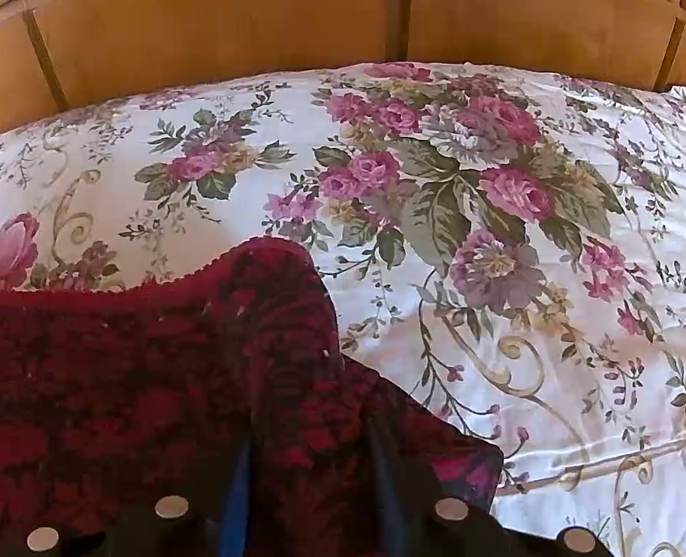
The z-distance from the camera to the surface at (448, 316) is 20.9 cm.
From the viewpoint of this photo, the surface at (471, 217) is 25.5 cm away.
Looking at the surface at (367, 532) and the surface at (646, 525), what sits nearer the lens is the surface at (367, 532).
